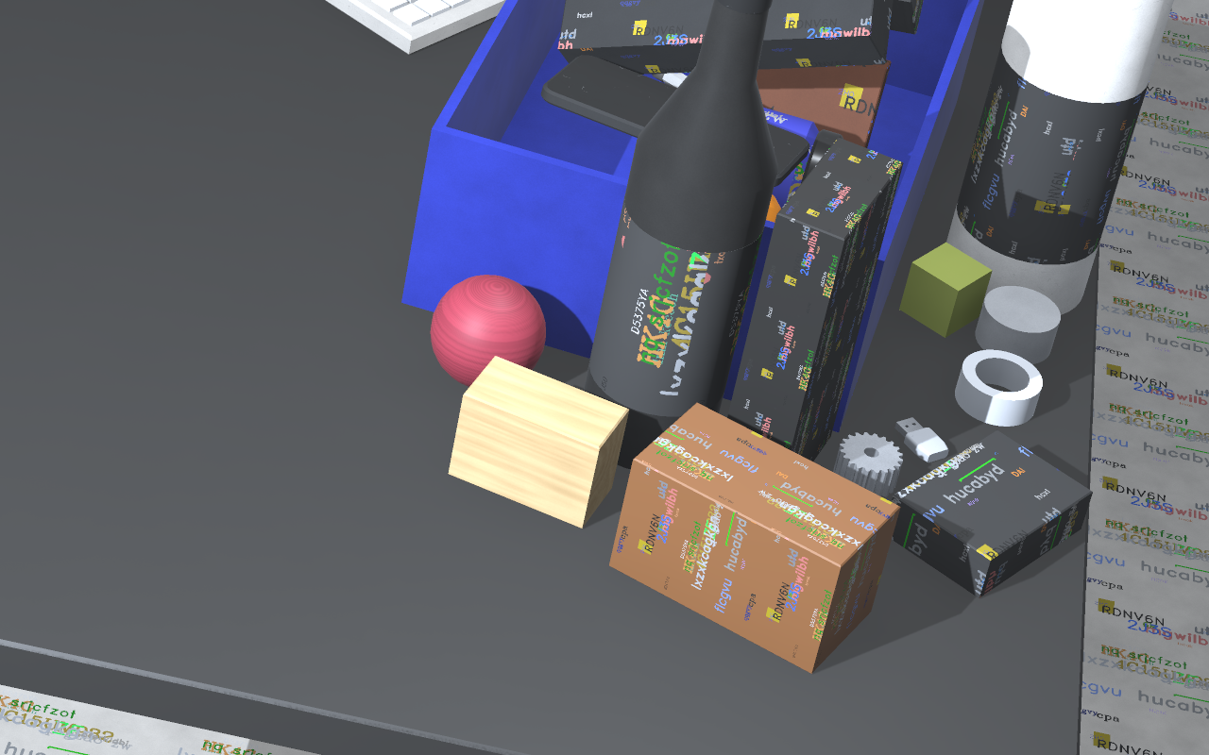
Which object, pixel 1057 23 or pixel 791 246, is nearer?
pixel 791 246

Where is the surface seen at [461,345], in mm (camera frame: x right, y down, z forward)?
(-78, -17, 2061)

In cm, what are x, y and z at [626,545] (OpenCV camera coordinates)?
(1.2, 8.9, 198.2)

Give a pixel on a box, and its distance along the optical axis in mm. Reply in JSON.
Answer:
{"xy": [989, 512], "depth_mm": 2043}

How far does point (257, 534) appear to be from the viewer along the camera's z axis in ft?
6.46

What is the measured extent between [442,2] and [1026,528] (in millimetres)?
576

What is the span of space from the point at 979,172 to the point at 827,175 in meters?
0.26

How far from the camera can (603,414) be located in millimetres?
2007

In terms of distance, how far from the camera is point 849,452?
81.89 inches

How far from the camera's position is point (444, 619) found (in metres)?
1.94

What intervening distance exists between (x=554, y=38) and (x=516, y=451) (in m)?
0.47

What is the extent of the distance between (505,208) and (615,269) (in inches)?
4.23

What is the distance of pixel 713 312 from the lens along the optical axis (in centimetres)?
200.6

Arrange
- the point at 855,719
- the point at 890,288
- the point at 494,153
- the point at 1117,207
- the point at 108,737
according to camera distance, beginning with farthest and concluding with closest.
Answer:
the point at 1117,207, the point at 108,737, the point at 890,288, the point at 494,153, the point at 855,719

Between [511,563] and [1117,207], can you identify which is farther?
[1117,207]

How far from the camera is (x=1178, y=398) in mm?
3571

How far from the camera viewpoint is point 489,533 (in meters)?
2.00

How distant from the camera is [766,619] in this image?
1954 mm
